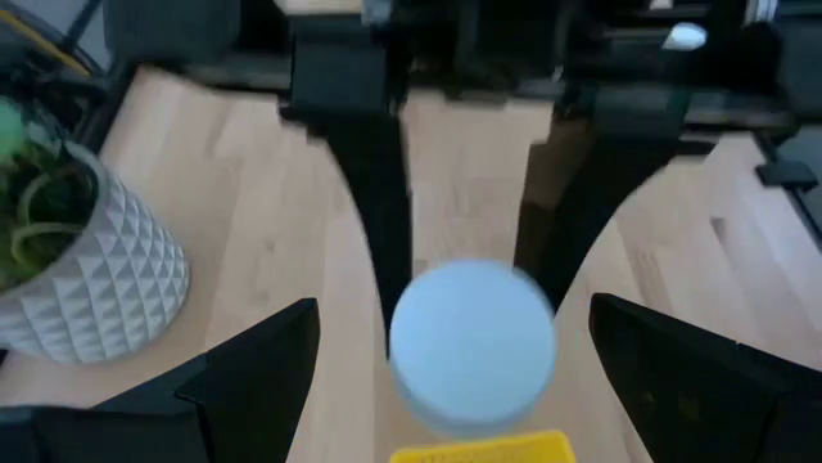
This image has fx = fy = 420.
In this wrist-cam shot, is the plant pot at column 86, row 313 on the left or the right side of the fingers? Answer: left
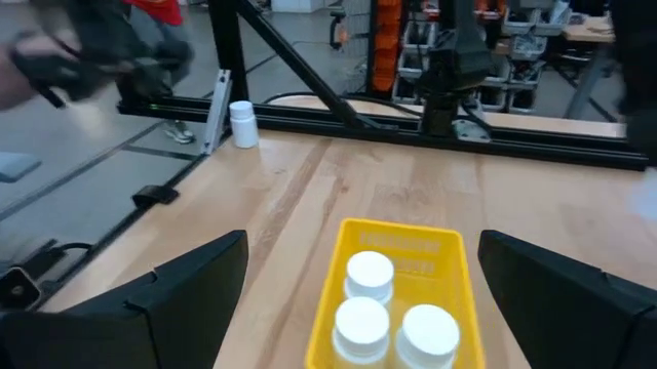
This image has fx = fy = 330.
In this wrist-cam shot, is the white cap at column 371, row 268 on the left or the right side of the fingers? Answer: right
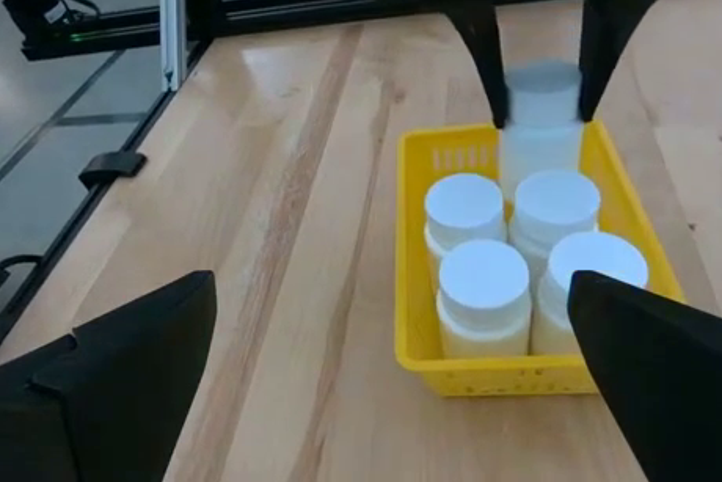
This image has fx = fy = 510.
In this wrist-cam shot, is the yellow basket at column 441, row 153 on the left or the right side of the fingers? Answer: right
